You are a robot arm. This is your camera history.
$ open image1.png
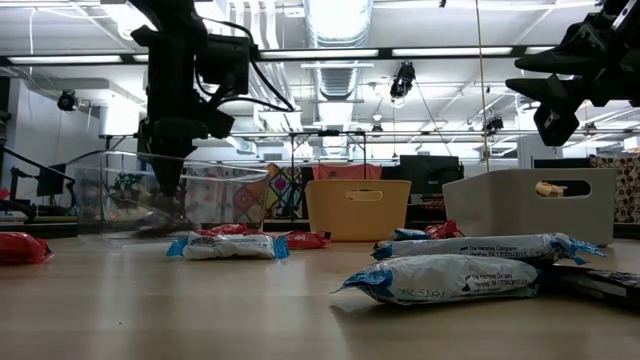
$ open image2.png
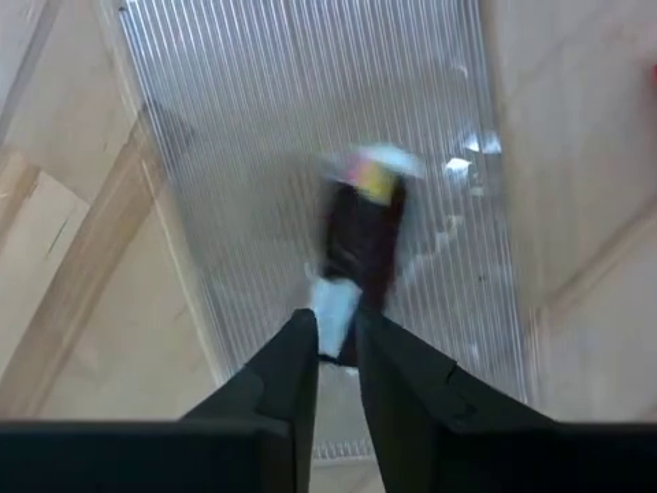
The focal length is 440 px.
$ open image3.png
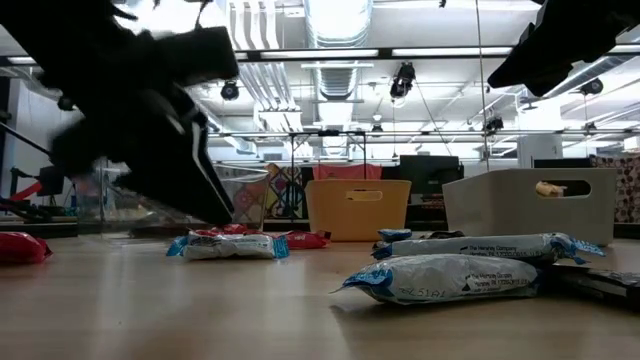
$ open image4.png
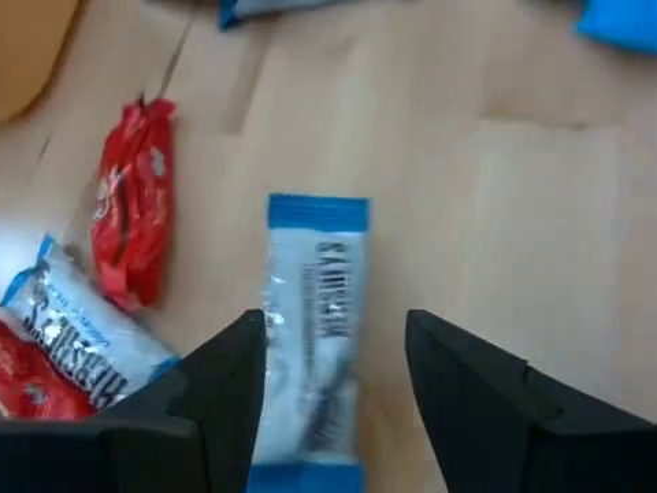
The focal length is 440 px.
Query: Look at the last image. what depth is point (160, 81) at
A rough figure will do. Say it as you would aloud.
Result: One hundred ninety-four millimetres.
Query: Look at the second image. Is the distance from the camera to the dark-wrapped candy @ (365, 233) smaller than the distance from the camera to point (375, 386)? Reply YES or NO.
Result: NO.
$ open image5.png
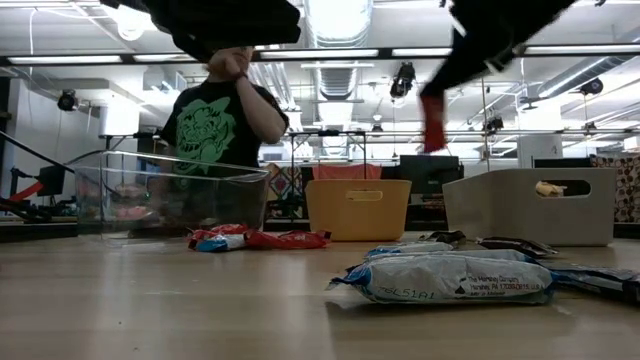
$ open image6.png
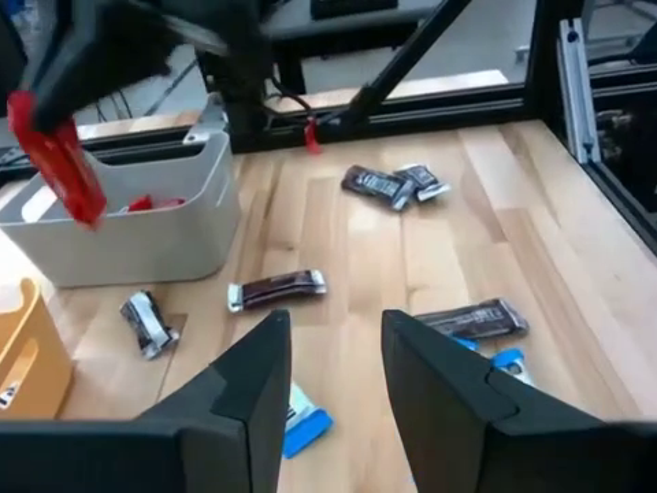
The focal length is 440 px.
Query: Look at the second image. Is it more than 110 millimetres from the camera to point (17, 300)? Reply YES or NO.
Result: YES.
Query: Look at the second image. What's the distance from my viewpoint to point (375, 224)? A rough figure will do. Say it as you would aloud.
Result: One hundred fifty-seven millimetres.
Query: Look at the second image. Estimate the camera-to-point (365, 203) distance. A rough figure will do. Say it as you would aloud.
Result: One hundred fifty-six millimetres.
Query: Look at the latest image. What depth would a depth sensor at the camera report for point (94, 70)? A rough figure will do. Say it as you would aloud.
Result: Two hundred twenty-six millimetres.
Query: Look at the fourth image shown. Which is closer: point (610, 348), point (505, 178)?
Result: Point (610, 348).
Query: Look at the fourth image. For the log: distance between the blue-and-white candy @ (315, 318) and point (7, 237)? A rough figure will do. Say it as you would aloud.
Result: One hundred forty-eight millimetres.
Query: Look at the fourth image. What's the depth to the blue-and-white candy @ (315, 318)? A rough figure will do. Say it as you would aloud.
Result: One hundred thirty millimetres.
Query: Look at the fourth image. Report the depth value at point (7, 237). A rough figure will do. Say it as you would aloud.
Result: One hundred eighty-three millimetres.
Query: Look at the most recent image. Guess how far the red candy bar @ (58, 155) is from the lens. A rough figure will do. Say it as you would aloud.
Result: Two hundred thirty-five millimetres.
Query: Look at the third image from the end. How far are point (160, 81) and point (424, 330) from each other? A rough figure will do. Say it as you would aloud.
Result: One hundred sixty-five millimetres.
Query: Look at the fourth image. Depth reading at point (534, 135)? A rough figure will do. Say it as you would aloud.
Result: One hundred fifty millimetres.
